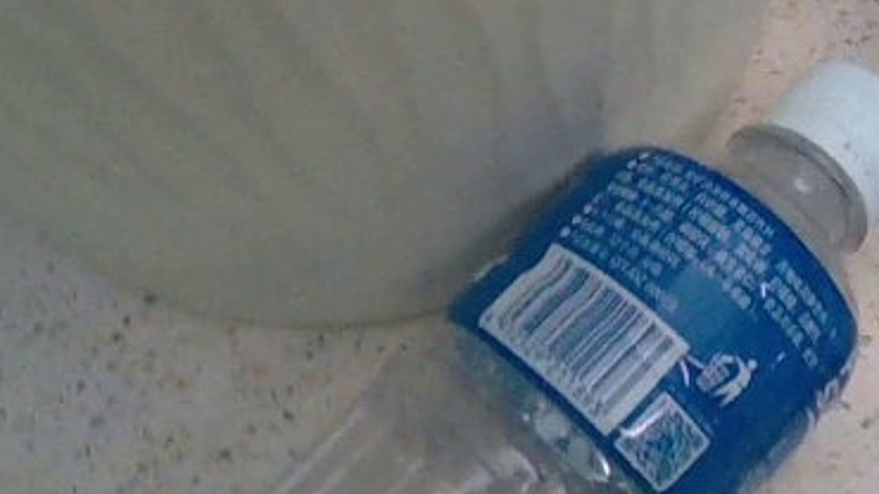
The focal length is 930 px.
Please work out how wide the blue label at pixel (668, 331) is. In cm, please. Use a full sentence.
The physical width of the blue label at pixel (668, 331) comes out to 5.7 centimetres.
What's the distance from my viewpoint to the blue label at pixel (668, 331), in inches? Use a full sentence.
In this image, the depth of the blue label at pixel (668, 331) is roughly 5.6 inches.
